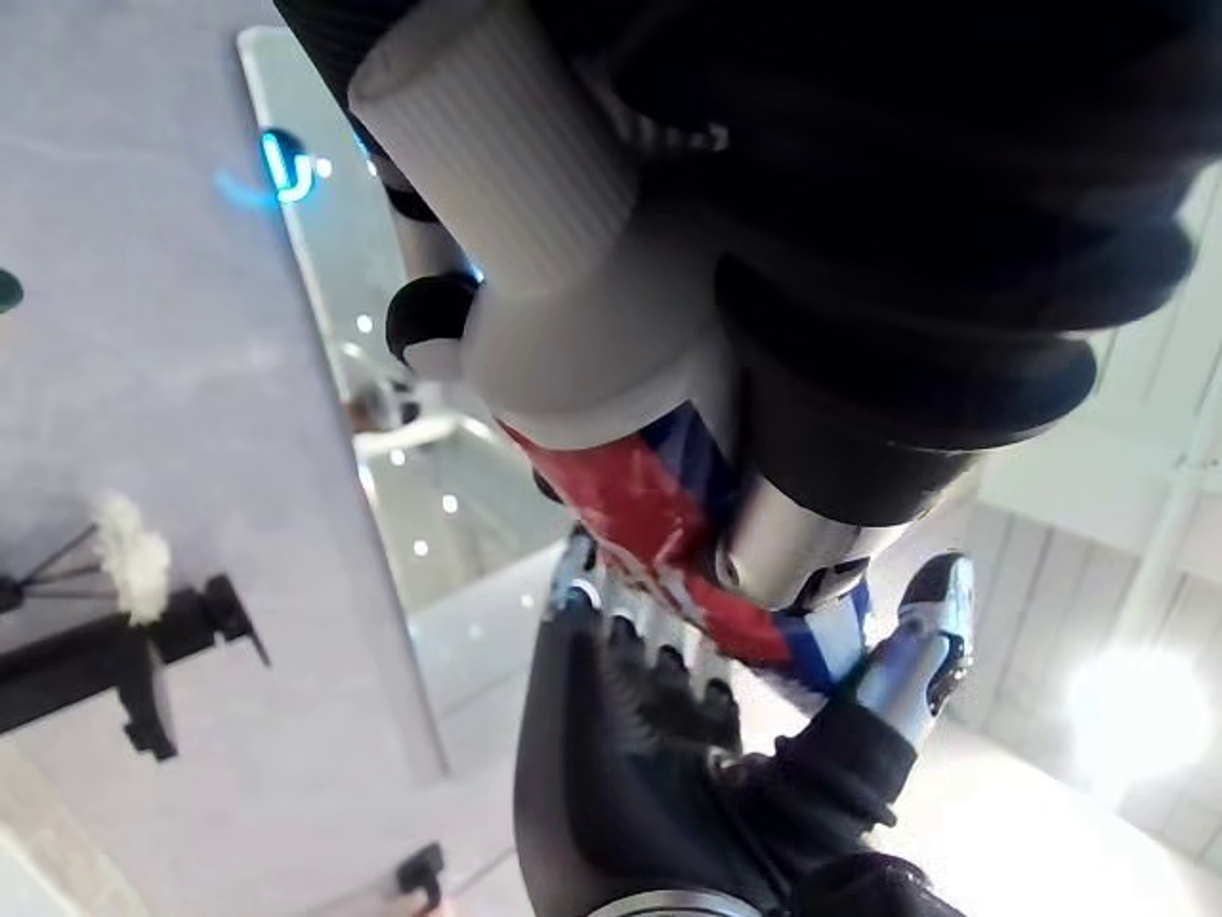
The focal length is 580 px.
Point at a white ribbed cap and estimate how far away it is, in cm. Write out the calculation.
Pixel: (464, 94)
Endpoints: (426, 200), (574, 82)
Size in pixels = √((574 - 426)² + (200 - 82)²) = 189 px
Actual size ≈ 2.1 cm
Depth = focal length · actual size / size in pixels = 580 · 2.1 / 189 = 6.4 cm
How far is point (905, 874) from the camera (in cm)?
13.0
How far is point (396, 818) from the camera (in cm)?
71.9
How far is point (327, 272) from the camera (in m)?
0.473
